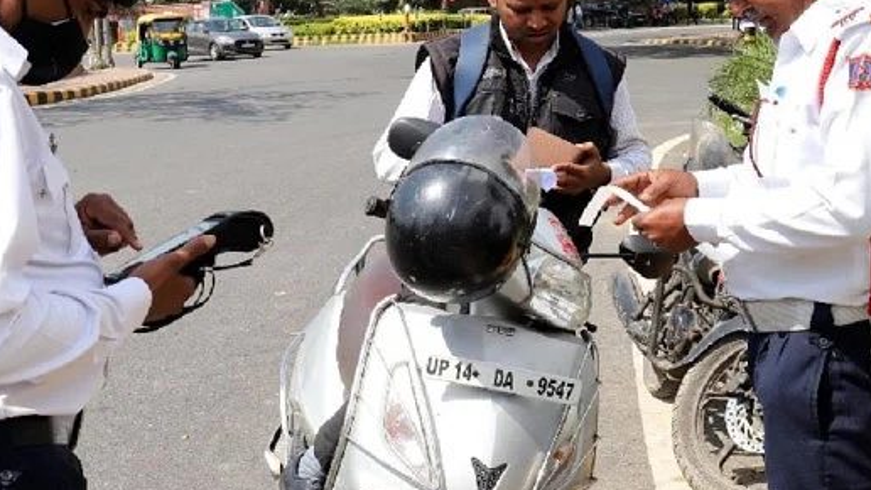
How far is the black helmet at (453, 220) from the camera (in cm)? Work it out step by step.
Endpoints: (463, 117), (461, 301)
Physical size ≈ 35.4 cm
Size in pixels = sqrt((463 - 461)^2 + (301 - 117)^2) = 184 px
Focal length ≈ 1240 px
Distance from the camera = focal length * physical size / size in pixels = 1240 * 35.4 / 184 = 238.6 cm
